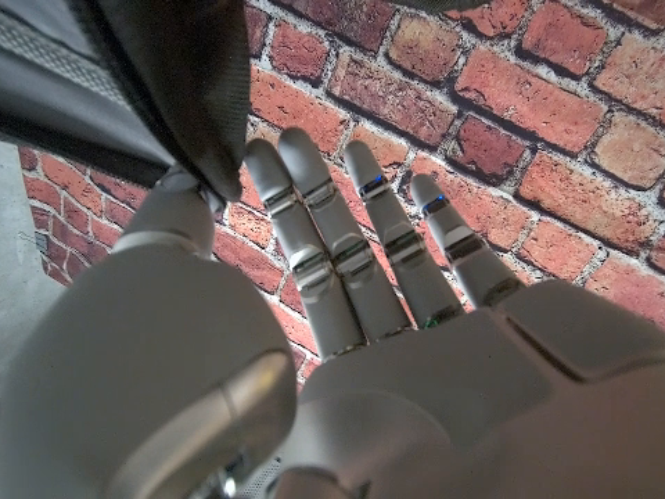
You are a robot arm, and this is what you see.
Camera distance of the surface at (330, 270)? Use centimeters. A rough figure will do.
11 cm.
Distance of the surface at (636, 85) relative to the surface at (330, 270)? Use centimeters. A rough figure will do.
47 cm.
is the surface at (22, 262) behind the surface at (468, 32) depth-wise
Yes.
Does the surface at (423, 266) or the surface at (582, 82) sit farther from the camera?
The surface at (582, 82).
Need depth of the surface at (657, 272) from the camera. Use centimeters. A rough figure will do.
38 cm.
